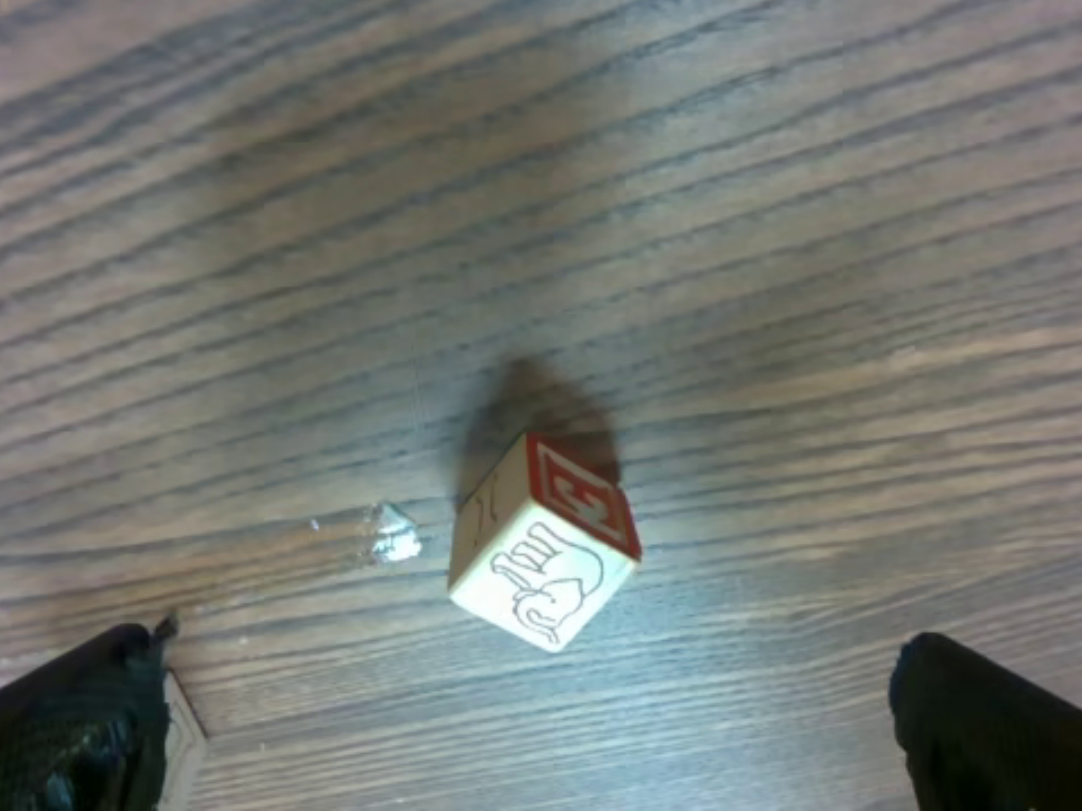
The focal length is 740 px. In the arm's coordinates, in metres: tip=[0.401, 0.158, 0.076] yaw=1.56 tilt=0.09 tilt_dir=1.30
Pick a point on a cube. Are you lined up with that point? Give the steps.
Cube: pixel (545, 541)
Spot straight below the gripper: (516, 399)
Gap right in the picture ≈ 0.004 m
Gap up in the picture ≈ -0.017 m
Picture right, in the arm's axes = (cos(yaw), sin(yaw)) = (cos(1.56), sin(1.56)) = (0.011, 1.000)
Picture up, in the arm's axes = (-sin(yaw), cos(yaw)) = (-1.000, 0.011)
Move = gap right × picture right + gap up × picture up = 0.004 × (0.011, 1.000) + (-0.017) × (-1.000, 0.011) = (0.017, 0.004) m
Goal = tip + move = (0.401, 0.158) + (0.017, 0.004) = (0.418, 0.162) m
Length of the move = √(0.017² + 0.004²) = 0.017 m
Lined up (within 0.02 m)? 0.017 < 0.02, so yes
